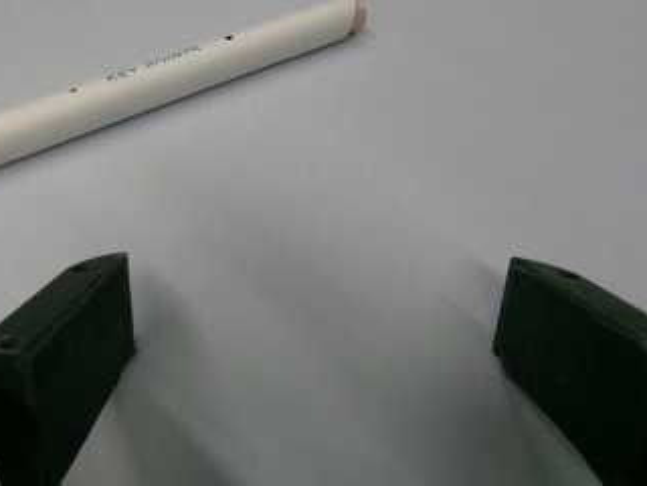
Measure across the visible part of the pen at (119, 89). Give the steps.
Real size ≈ 1.2 cm
Opposite edges: (114, 74), (129, 116)
Size in the image = sqrt((129 - 114)^2 + (116 - 74)^2) = 45 px
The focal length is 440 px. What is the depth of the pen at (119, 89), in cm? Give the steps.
Depth = focal length * real size / size in the image = 440 * 1.2 / 45 = 11.7 cm
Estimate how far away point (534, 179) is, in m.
0.124
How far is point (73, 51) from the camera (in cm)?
14.6
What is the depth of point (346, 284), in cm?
10.9
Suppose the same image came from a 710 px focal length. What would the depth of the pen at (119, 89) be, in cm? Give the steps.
Depth = focal length * real size / size in the image = 710 * 1.2 / 45 = 18.9 cm
